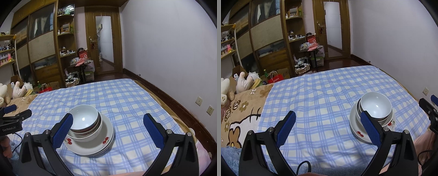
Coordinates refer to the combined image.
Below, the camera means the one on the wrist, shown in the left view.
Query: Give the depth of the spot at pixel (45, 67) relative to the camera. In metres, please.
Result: About 1.304 metres
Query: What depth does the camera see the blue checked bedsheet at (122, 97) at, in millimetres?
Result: About 463 millimetres
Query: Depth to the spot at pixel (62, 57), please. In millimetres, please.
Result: About 1361 millimetres
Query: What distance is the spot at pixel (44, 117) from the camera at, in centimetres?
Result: About 33.9 centimetres
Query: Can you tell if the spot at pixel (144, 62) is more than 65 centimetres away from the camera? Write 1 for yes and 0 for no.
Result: 1
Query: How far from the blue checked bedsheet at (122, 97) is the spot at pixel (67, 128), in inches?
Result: About 15.8 inches
